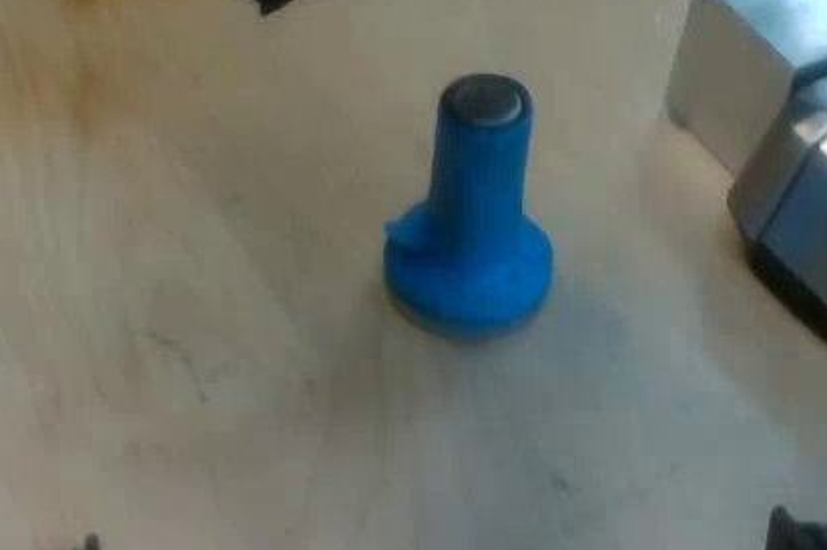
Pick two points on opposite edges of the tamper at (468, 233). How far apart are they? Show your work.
True size ~ 7.6 cm
Edges: (468, 75), (468, 338)
Size in the image = 338 - 75 = 263 px
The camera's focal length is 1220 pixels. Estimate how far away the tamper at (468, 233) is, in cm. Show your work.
Distance from the camera = focal length * true size / size in the image = 1220 * 7.6 / 263 = 35.3 cm
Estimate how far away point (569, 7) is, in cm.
45.9
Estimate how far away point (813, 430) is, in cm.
34.3
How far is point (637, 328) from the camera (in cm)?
36.3
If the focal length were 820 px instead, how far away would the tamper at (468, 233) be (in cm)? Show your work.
Distance from the camera = focal length * true size / size in the image = 820 * 7.6 / 263 = 23.7 cm
